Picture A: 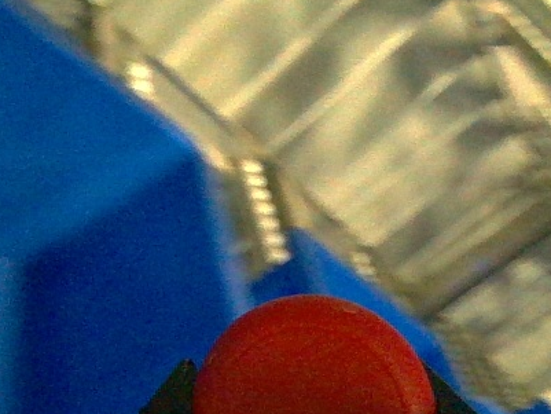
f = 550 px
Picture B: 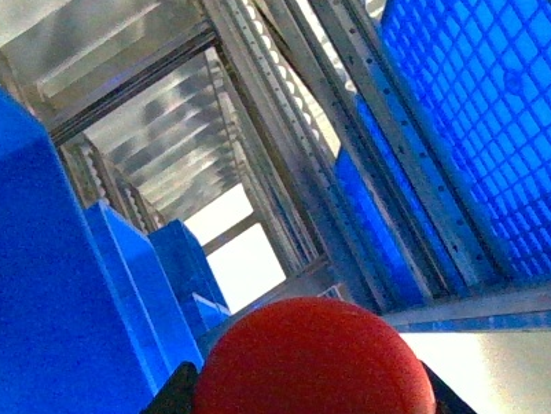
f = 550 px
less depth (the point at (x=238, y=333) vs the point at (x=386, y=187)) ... the point at (x=238, y=333)
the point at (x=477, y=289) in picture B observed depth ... 45.1 cm
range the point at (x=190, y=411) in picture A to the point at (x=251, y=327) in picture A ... 1.6 cm
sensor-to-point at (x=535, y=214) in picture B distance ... 40.5 cm
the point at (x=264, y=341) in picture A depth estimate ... 8.1 cm
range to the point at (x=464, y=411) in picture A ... 8.0 cm
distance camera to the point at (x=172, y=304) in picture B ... 82.0 cm
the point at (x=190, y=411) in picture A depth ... 7.9 cm
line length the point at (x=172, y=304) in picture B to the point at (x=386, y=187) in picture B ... 36.8 cm
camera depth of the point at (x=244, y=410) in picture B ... 7.8 cm
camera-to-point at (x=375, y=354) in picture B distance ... 7.9 cm
